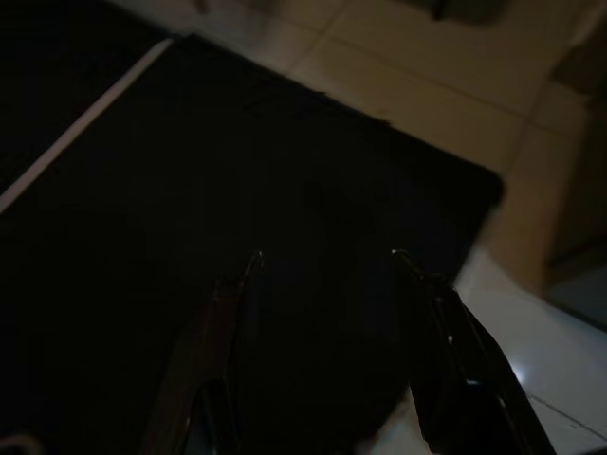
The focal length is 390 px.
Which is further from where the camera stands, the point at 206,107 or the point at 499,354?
the point at 206,107

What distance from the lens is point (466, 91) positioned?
3.019ft

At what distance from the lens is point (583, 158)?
832 millimetres

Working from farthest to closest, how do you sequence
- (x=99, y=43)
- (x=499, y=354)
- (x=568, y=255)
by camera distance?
(x=99, y=43) > (x=568, y=255) > (x=499, y=354)

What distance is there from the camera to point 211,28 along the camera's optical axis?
1.012m

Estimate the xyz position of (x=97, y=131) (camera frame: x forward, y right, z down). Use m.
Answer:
(0.887, -0.491, -0.221)

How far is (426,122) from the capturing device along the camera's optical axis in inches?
34.87

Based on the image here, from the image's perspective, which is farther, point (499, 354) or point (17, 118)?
point (17, 118)

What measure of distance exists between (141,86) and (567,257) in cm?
101.3

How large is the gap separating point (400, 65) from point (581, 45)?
38.7cm

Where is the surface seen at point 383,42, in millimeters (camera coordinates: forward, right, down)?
(986, 198, -476)

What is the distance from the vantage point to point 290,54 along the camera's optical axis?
0.970 meters

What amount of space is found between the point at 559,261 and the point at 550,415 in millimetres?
287

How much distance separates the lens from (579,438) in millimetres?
636

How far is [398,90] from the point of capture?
922 mm

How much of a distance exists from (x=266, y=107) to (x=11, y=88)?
25.36 inches

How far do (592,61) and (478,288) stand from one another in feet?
1.921

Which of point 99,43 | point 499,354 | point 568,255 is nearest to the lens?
point 499,354

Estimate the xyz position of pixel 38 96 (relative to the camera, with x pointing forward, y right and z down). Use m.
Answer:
(0.932, -0.662, -0.319)

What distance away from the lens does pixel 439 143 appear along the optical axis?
2.843ft

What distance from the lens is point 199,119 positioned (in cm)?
89.3

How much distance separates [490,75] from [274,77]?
0.534 meters
